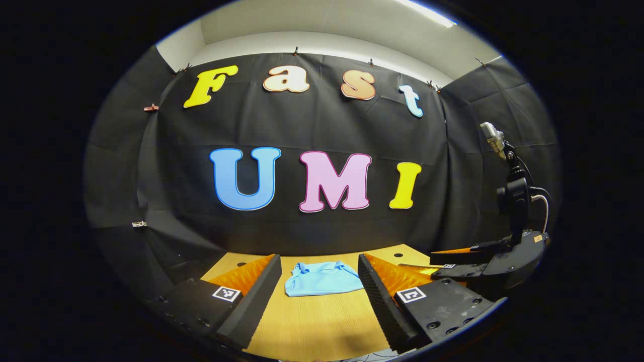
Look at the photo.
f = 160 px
Prompt: From this vantage point, how far off is the point at (276,233) in centimeters?
Response: 71.9

Prompt: For this image, is the point at (268,75) less than 30cm away from the camera? (Y/N)
Response: N.

Prompt: Who's farther from the camera here, the point at (390,113) or the point at (218,217)?
Response: point at (390,113)

Prompt: Could you check if the point at (300,183) is closer to the camera than 51cm? (Y/N)
Response: N.

Prompt: Kindly provide the distance between the point at (218,217) and the point at (242,189). (in centimeters)
Response: 21.1

Prompt: How far is the point at (235,175) from me, looking through this camera in centimeters?
Response: 64.2

